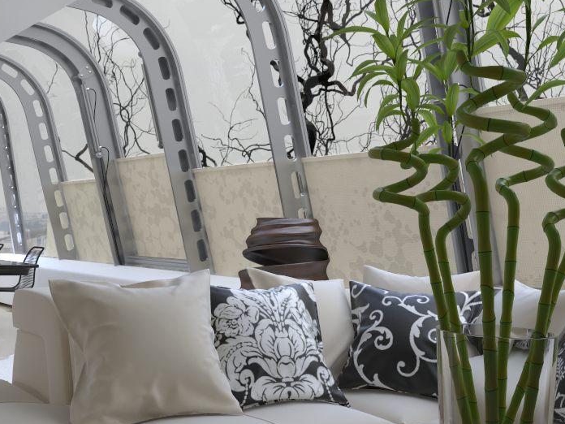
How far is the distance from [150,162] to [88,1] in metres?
1.83

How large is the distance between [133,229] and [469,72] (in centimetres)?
718

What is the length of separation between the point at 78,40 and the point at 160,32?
141 cm

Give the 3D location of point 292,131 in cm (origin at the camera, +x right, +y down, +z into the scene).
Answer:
(8, -63, 570)

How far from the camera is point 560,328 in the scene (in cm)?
266

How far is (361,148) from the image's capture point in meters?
5.30

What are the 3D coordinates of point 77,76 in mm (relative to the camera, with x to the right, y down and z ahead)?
(-2237, -1476, 7720)

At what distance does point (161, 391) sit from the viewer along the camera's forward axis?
2338mm

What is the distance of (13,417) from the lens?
2251 mm

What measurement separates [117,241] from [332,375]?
18.6 feet

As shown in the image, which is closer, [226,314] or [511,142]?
[511,142]

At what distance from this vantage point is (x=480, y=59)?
174 inches

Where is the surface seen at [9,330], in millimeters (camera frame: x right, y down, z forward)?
(-2948, 1285, 7615)

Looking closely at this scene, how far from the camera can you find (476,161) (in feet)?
4.02

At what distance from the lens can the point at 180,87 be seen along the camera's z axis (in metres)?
6.77

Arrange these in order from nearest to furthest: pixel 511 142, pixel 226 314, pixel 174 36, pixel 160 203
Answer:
pixel 511 142, pixel 226 314, pixel 174 36, pixel 160 203

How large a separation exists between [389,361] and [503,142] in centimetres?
180

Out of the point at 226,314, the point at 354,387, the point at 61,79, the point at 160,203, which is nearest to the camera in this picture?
the point at 226,314

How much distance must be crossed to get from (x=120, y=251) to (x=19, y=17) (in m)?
3.01

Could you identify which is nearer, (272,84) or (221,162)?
(272,84)

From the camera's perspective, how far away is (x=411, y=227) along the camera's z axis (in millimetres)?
5054

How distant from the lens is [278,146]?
18.4ft

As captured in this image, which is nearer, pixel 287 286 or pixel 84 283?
pixel 84 283
